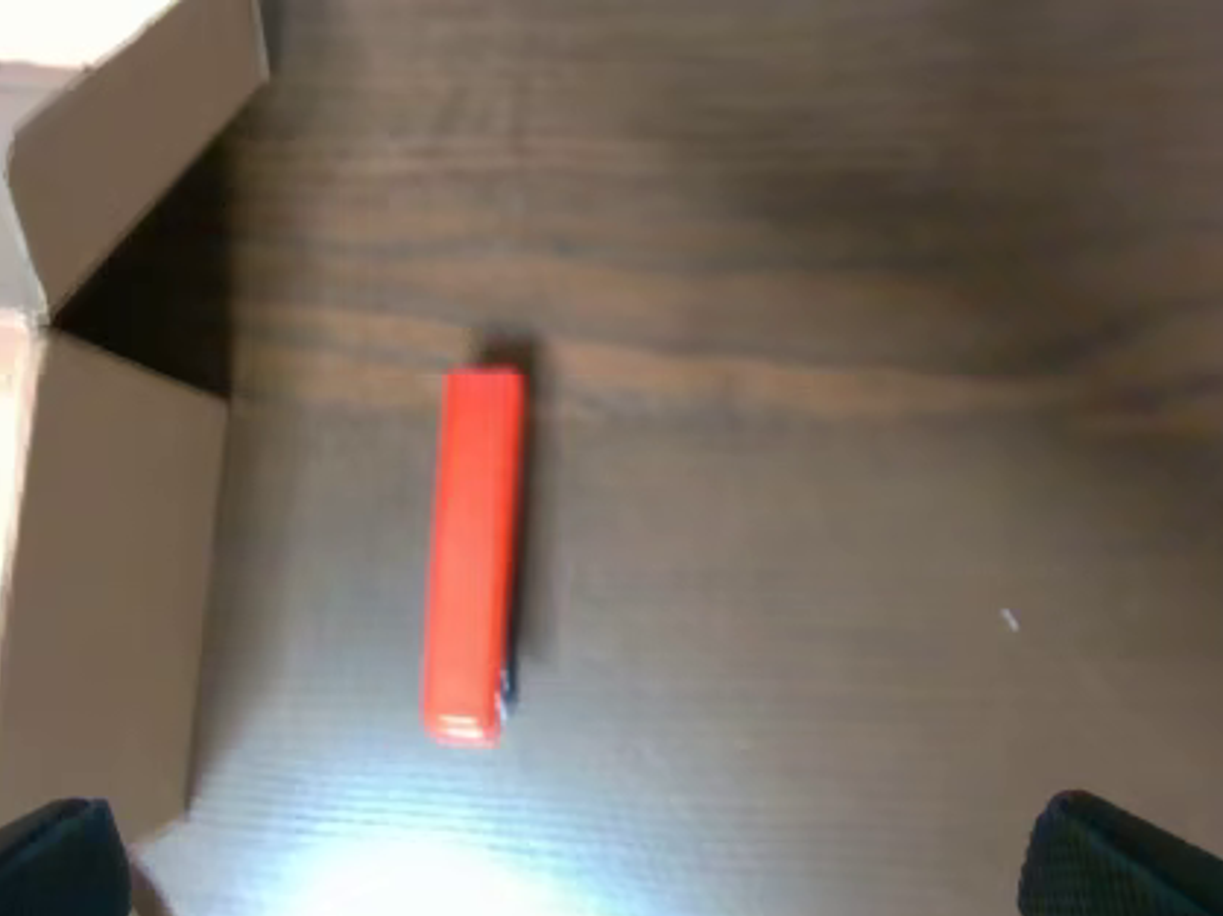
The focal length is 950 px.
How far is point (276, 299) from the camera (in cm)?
30.2
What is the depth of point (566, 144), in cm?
29.7
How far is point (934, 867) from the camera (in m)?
0.280
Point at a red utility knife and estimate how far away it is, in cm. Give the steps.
Position in the image: (481, 414)
Opposite edges: (461, 745), (484, 371)
Span in pixels = sqrt((484 - 461)^2 + (745 - 371)^2) = 375 px
Physical span: about 10.4 cm
Distance = focal length * physical span / span in pixels = 950 * 10.4 / 375 = 26.3 cm
